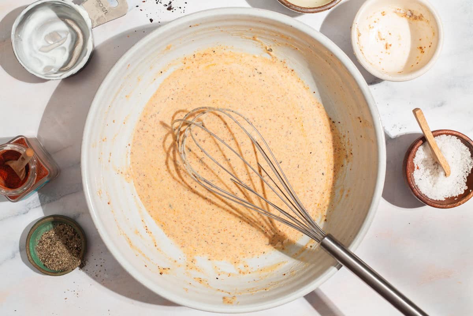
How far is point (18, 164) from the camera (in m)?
0.621
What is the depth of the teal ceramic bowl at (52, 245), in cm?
64.0
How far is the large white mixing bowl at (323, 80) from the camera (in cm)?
62.6
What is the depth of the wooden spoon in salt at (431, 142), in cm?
62.2
